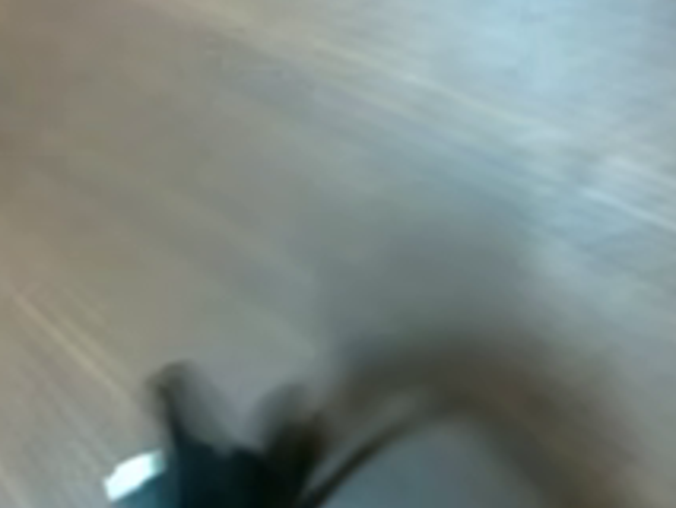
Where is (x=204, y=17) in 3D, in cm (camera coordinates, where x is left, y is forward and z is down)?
(5.3, 40.7, -9.4)

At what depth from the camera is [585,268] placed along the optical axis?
29.0cm

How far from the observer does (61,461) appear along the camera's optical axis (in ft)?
1.366

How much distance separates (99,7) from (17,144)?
7.6 cm

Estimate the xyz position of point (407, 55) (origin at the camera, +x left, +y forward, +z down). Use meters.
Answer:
(-0.023, 0.341, -0.066)

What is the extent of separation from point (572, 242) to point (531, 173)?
0.026 metres

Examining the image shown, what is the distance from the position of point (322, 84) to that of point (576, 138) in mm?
102

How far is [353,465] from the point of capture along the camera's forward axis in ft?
1.073

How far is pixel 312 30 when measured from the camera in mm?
370

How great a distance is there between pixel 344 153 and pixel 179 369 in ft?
0.339

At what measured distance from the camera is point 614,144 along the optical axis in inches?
11.43

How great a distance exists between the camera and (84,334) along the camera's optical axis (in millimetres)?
421

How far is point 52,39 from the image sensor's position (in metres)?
0.472

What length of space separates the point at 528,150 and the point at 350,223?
6.7cm

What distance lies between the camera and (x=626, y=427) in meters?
0.275

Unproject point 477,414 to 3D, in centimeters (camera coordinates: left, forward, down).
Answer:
(-4.0, 30.3, 4.7)

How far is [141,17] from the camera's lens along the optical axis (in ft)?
1.423
